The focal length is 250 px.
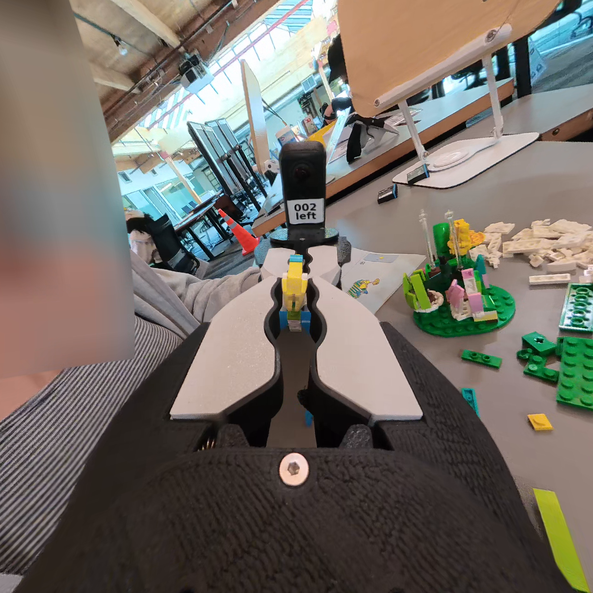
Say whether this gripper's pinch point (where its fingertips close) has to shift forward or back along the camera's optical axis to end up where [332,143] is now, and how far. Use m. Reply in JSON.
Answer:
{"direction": "forward", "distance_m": 0.570}

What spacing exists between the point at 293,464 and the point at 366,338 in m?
0.05

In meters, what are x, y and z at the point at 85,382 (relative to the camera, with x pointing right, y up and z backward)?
(-0.198, -0.081, -0.233)

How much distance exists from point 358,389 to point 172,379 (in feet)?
0.18

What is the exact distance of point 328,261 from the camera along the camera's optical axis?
0.667ft

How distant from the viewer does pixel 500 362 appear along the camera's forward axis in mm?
181

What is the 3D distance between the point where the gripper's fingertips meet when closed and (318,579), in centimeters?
11.9

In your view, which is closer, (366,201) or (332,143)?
(366,201)

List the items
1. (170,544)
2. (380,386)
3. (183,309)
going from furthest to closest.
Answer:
(183,309)
(380,386)
(170,544)

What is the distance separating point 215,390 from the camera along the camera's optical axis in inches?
2.74

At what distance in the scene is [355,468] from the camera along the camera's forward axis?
0.05m

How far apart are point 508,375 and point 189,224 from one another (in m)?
4.50

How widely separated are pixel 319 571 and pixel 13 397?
280 millimetres

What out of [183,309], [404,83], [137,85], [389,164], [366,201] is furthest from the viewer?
[137,85]

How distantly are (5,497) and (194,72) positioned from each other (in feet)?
20.10

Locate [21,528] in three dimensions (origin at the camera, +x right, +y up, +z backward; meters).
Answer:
(-0.178, -0.150, -0.161)

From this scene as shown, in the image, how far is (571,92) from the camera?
473mm

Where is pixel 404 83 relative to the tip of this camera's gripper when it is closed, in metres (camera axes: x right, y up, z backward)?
(0.197, 0.380, -0.309)

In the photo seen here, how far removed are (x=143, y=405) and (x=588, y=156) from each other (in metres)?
0.51

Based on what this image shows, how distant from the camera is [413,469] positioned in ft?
0.16

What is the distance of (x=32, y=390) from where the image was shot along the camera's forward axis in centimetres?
20.7

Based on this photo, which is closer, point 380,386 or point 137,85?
point 380,386

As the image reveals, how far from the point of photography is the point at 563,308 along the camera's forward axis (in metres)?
0.19

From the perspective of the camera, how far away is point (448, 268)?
8.34 inches

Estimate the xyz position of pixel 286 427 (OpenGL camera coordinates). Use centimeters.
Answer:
(-1.0, -12.3, -23.3)

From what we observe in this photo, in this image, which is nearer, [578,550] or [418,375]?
[418,375]

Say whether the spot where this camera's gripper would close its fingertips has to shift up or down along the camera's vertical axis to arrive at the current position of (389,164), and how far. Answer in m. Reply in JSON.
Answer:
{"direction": "up", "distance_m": 0.362}
